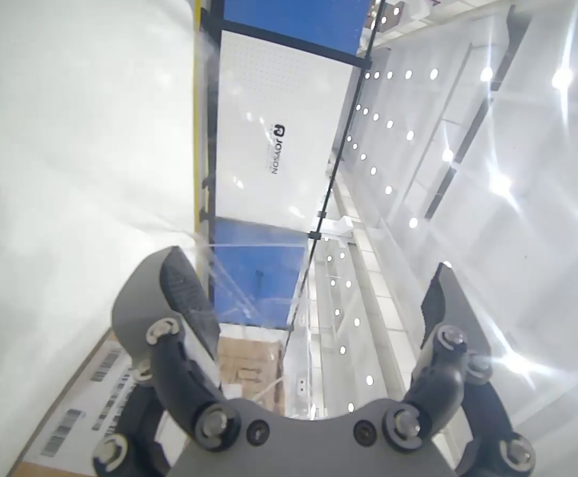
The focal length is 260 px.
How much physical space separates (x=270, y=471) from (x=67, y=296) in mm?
207

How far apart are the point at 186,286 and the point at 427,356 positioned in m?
0.091

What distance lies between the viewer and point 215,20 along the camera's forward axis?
1.744m

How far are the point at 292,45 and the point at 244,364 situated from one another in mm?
2117

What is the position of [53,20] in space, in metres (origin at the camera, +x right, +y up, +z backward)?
(-0.125, 0.115, -0.136)

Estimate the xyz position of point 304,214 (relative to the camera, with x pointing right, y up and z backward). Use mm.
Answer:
(151, 229, -2460)

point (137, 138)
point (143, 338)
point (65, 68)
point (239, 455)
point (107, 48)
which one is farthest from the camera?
point (137, 138)

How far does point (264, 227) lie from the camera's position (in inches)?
101.55

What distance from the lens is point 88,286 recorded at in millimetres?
208

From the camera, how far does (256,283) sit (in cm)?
291.2

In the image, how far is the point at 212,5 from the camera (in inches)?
66.84

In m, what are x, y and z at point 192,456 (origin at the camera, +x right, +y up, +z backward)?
(-0.022, -0.049, -0.054)

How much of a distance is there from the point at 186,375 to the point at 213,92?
2.279m

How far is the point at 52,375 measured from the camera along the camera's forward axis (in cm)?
17.8

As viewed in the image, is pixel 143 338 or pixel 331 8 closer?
pixel 143 338

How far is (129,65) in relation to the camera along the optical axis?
8.09 inches

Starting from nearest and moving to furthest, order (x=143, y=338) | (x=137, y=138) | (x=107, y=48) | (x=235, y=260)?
(x=143, y=338) → (x=107, y=48) → (x=137, y=138) → (x=235, y=260)

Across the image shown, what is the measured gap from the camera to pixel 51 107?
0.489 feet

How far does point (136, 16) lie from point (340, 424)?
287 millimetres

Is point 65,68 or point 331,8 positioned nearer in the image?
point 65,68

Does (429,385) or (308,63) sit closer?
(429,385)

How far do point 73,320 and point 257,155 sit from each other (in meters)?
2.150

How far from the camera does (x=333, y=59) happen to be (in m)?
1.799
